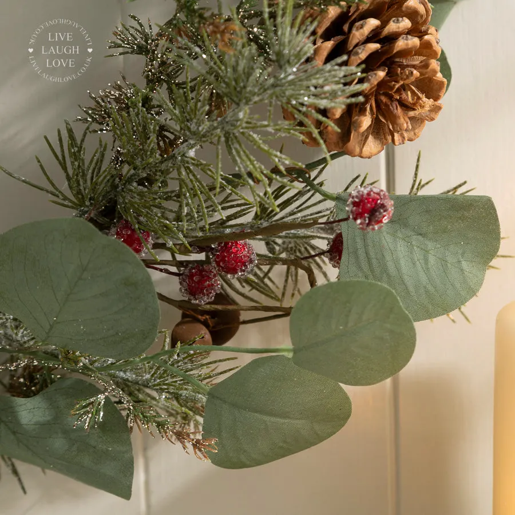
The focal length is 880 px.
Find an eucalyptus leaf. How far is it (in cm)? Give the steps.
Pixel: (424, 250)
Edges: (342, 258), (499, 244)
Span in pixels = √((499 − 342)² + (258 − 244)²) = 158 px
Physical span ≈ 4.5 cm
Depth = focal length × physical span / span in pixels = 880 × 4.5 / 158 = 25.1 cm
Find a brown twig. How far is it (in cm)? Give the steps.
Pixel: (220, 306)
Edges: (157, 297), (290, 311)
Span in pixels = √((290 − 157)² + (311 − 297)²) = 134 px
Physical span ≈ 4.3 cm
Depth = focal length × physical span / span in pixels = 880 × 4.3 / 134 = 28.2 cm
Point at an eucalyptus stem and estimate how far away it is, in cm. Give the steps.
Pixel: (236, 349)
Edges: (175, 349), (292, 349)
Span in pixels = 292 − 175 = 117 px
Physical span ≈ 3.1 cm
Depth = focal length × physical span / span in pixels = 880 × 3.1 / 117 = 23.3 cm
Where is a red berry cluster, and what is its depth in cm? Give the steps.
Pixel: (223, 264)
Edges: (182, 294), (252, 246)
Span in pixels = √((252 − 182)² + (294 − 246)²) = 85 px
Physical span ≈ 2.5 cm
Depth = focal length × physical span / span in pixels = 880 × 2.5 / 85 = 25.9 cm
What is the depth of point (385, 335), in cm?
21.6
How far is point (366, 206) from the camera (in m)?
0.22
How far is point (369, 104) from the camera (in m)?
0.24
